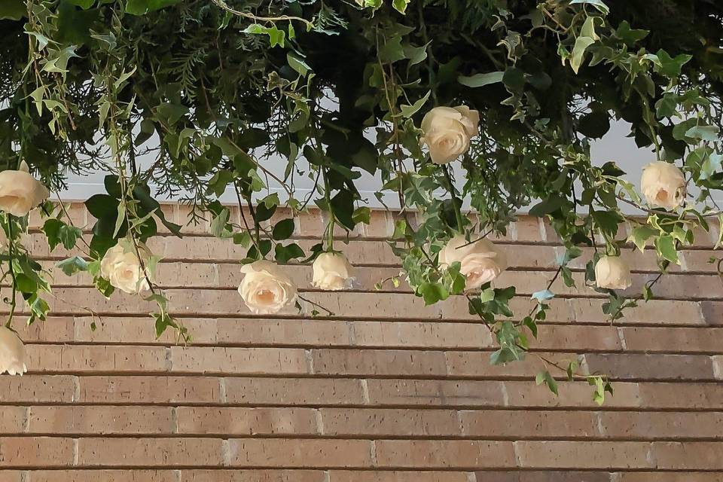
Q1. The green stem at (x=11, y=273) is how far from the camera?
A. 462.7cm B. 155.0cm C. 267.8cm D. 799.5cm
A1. B. 155.0cm

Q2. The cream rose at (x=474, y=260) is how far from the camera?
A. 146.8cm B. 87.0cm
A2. A. 146.8cm

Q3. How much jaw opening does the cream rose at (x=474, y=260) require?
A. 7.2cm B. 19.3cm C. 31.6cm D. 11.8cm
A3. A. 7.2cm

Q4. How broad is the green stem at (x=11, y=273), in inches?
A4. 0.2in

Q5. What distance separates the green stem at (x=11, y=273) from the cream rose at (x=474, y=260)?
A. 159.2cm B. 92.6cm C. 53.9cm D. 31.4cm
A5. C. 53.9cm

